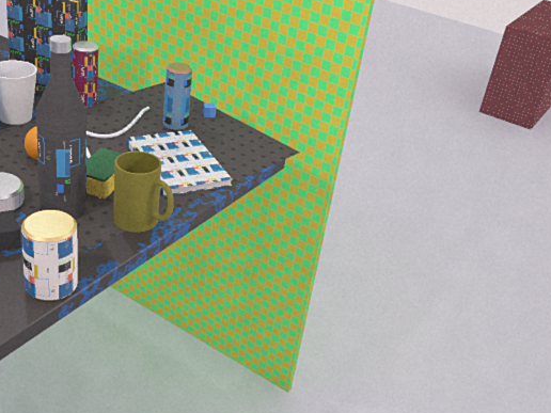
Q: i need the depth for the can near (85, 72)
Answer in a sentence.
A: Seen from the camera, the can near (85, 72) lies at a depth of 1.5 metres.
Q: Is the cup near (14, 90) less than 1 metre away from where the picture was taken?
A: no
Q: I'm wondering how far the box near (41, 22) is from the point at (24, 209). Answer in a sentence.
A: distance from the point at (24, 209) to the box near (41, 22) is roughly 0.5 metres
Q: Determine the distance from the point at (173, 175) to the cup near (14, 90). Answer in a sentence.
A: Measured point to point, the point at (173, 175) and the cup near (14, 90) are 0.4 metres apart.
Q: Please tell me the depth of the box near (41, 22) as seen from the camera. Answer in a sentence.
A: The box near (41, 22) appears at a camera distance of 1.5 metres.
Q: what depth is the point at (24, 209) at
Answer in a sentence.
A: The distance between the camera and the point at (24, 209) comes out to 1.2 metres.
